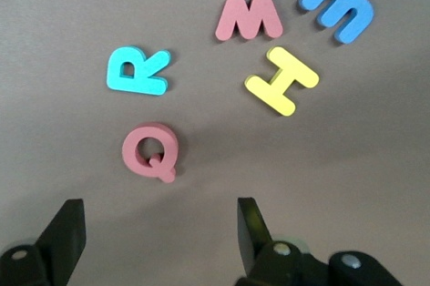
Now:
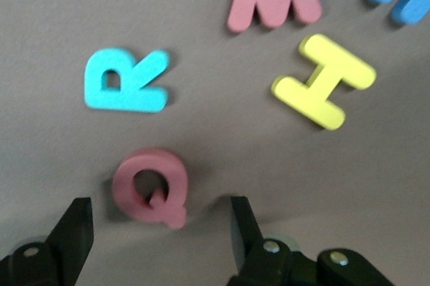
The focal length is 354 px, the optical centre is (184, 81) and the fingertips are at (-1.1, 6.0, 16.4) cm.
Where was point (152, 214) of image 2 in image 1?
[150, 171]
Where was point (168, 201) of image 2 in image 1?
[163, 162]
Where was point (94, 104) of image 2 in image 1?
[113, 86]
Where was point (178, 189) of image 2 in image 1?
[170, 154]
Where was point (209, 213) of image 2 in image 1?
[193, 173]
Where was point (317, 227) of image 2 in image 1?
[273, 188]
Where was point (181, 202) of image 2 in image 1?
[173, 163]
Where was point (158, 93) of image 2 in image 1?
[161, 81]
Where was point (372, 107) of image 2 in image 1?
[316, 101]
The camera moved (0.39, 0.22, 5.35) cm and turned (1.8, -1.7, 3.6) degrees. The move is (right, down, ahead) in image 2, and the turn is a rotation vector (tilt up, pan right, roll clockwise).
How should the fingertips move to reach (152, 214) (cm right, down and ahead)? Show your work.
In image 1: (150, 171)
Lens distortion: small
With the camera's turn undone = (150, 171) rotated by (-1.8, 1.7, -3.6) degrees = (166, 184)
Parallax in y = 184 − 214 = -30 px
Pixels from centre = 184 − 81 = 103 px
Depth = (focal length × move down − pixels from centre × move ahead) / parallax = (354 × 0.22 − 103 × 5.35) / (-30) = (77.88 − 551.05) / (-30) = -473.17 / (-30) = 15.8 cm
Right of the camera = (x − centre x) × depth / focal length = (152 − 184) × 15.8 / 354 = -1.4 cm
Down from the camera = (y − centre y) × depth / focal length = (214 − 81) × 15.8 / 354 = 5.9 cm
From the fingertips = (right, down, depth) − fingertips = (-1.4, 5.9, 15.8) − (-1.1, 6.0, 16.4) = (-0.3, -0.1, -0.6) cm
If I closed now, would that point be between the fingertips? yes
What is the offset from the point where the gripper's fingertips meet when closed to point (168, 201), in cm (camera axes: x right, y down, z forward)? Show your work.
In image 1: (163, 162)
Lens distortion: small
With the camera's turn undone = (163, 162) rotated by (-1.8, 1.7, -3.6) degrees = (179, 175)
Parallax in y = 175 − 201 = -26 px
Pixels from centre = 175 − 81 = 94 px
Depth = (focal length × move down − pixels from centre × move ahead) / parallax = (354 × 0.22 − 94 × 5.35) / (-26) = (77.88 − 502.9) / (-26) = -425.02 / (-26) = 16.3 cm
Right of the camera = (x − centre x) × depth / focal length = (168 − 184) × 16.3 / 354 = -0.7 cm
Down from the camera = (y − centre y) × depth / focal length = (201 − 81) × 16.3 / 354 = 5.5 cm
From the fingertips = (right, down, depth) − fingertips = (-0.7, 5.5, 16.3) − (-1.1, 6.0, 16.4) = (0.4, -0.5, -0.1) cm
If I closed now, would that point be between the fingertips? yes
